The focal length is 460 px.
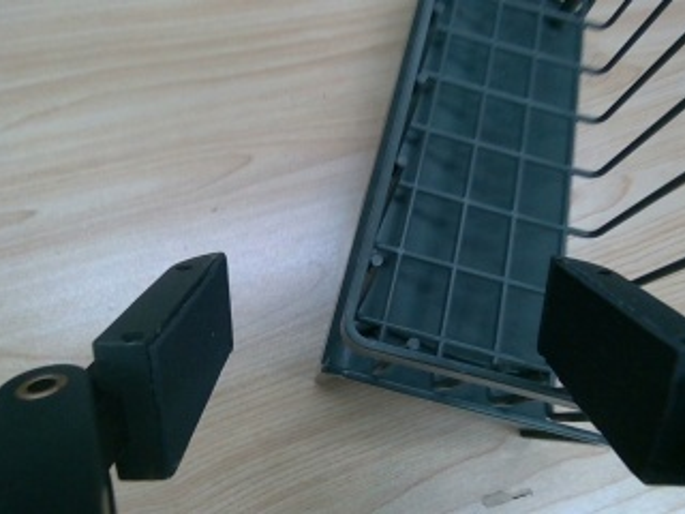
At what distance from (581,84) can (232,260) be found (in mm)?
218

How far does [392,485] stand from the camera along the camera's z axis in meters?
0.183

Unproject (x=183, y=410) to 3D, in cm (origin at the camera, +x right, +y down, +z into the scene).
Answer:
(-2.6, 2.5, 7.5)

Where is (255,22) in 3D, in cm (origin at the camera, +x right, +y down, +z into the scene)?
(-4.7, -12.8, 25.2)

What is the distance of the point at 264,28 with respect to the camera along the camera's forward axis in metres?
0.251

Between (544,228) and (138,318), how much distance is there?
0.202 metres

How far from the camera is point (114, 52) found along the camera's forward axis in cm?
23.5

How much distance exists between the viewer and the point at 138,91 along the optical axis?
229mm

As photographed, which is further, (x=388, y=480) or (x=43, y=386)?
(x=388, y=480)

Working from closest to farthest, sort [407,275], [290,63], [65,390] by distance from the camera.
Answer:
[65,390], [407,275], [290,63]

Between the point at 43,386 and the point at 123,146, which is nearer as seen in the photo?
the point at 43,386

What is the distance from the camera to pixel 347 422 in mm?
189

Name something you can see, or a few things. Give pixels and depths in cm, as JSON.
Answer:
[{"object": "rack", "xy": [486, 258], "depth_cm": 21.7}]

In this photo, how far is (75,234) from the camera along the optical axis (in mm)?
201

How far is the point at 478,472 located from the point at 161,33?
261mm

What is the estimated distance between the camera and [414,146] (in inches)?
9.16

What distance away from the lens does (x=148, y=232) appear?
0.205m

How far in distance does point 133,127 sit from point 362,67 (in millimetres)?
122
